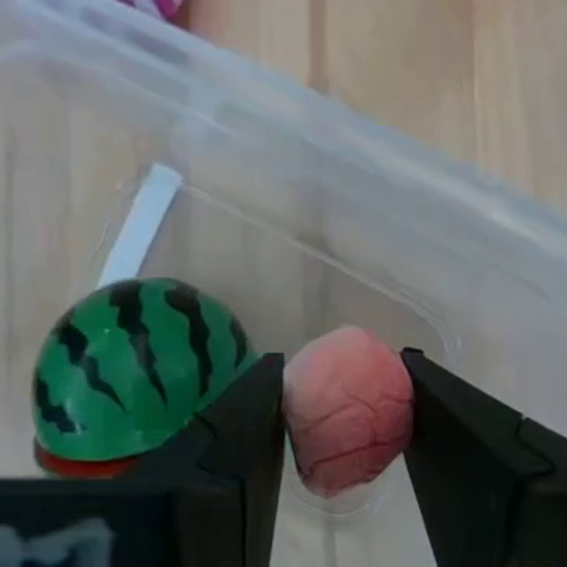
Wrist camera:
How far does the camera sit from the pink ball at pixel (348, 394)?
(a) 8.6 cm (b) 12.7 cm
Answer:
(a) 8.6 cm
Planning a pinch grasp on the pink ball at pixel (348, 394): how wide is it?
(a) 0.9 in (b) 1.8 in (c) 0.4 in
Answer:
(a) 0.9 in
